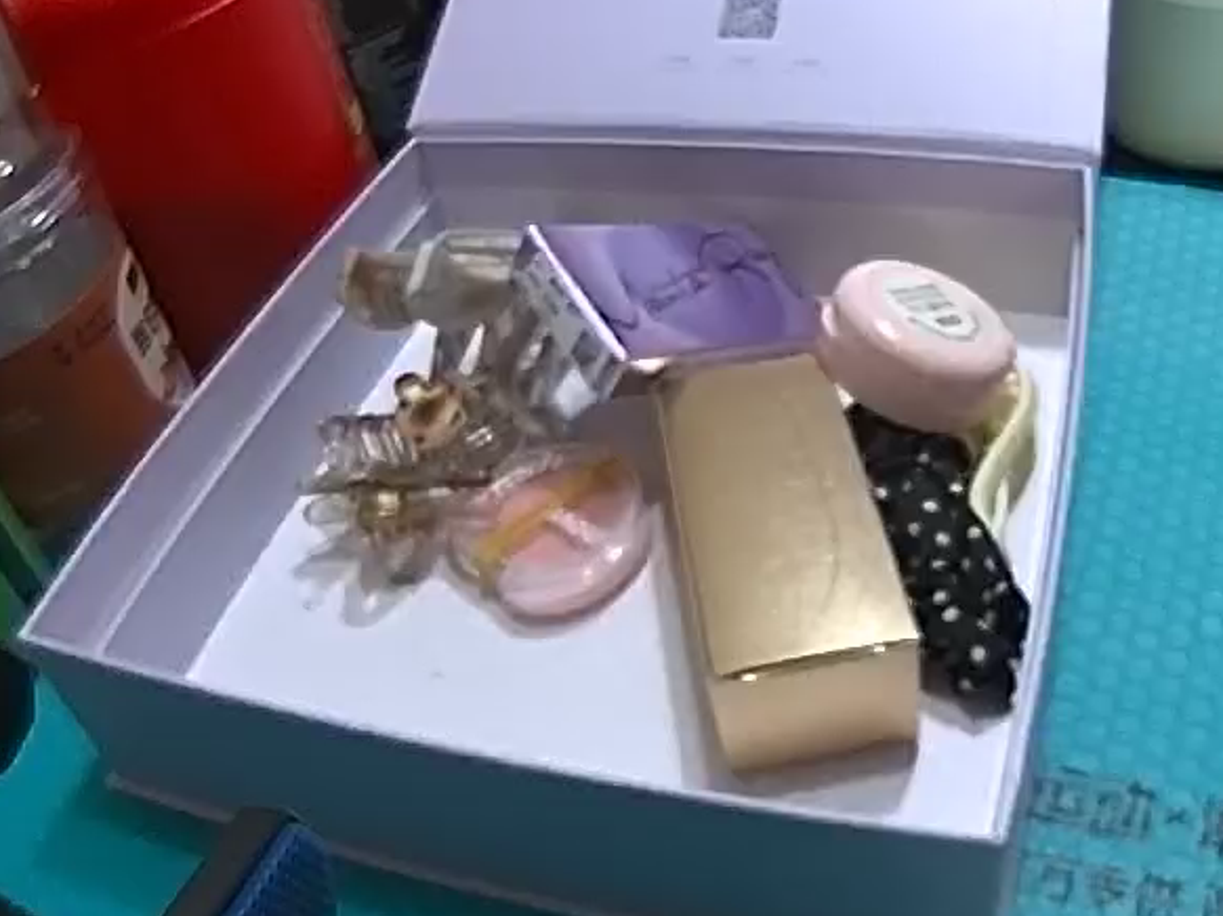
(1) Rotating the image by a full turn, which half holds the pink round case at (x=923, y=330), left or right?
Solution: right
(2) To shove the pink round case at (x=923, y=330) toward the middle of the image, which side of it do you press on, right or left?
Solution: right
